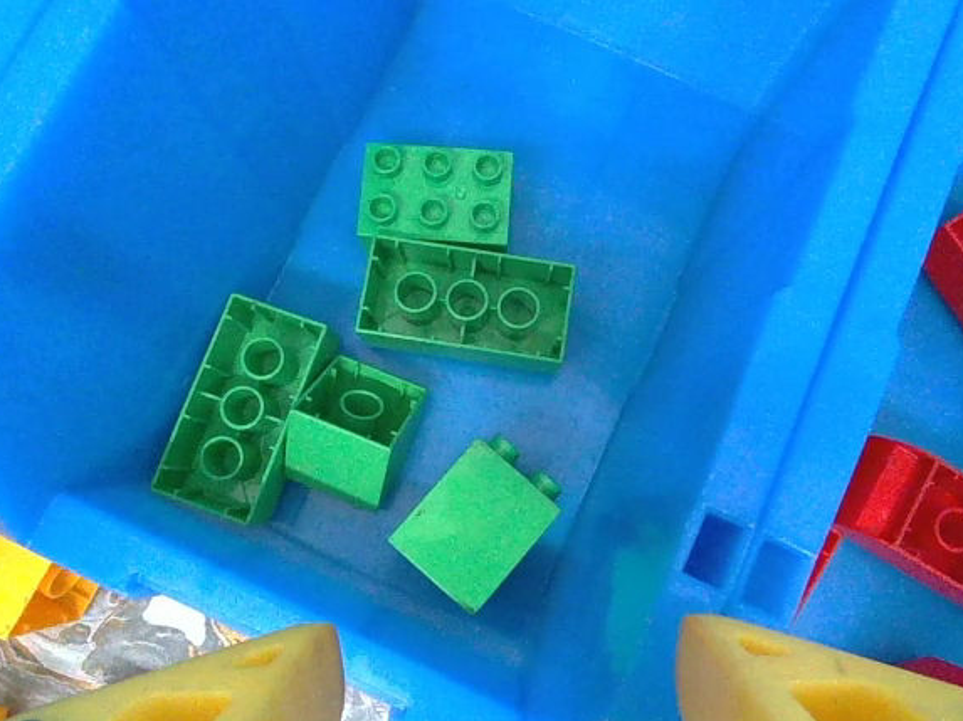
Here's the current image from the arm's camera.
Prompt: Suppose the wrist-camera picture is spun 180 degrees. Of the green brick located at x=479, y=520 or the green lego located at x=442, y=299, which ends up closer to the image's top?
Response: the green brick

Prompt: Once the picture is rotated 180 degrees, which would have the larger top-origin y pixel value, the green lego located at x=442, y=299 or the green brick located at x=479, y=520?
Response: the green lego

